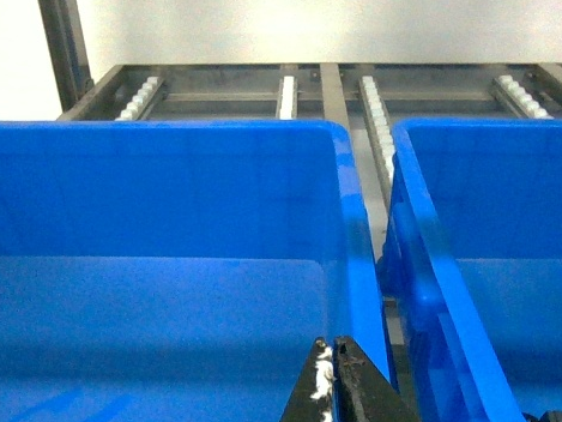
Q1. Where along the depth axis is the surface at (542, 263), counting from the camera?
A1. about 51.2 centimetres

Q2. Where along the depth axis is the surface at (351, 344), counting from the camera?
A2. about 9.0 centimetres

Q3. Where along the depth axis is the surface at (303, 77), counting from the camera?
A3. about 105.4 centimetres

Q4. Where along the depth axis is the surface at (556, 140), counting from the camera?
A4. about 43.8 centimetres

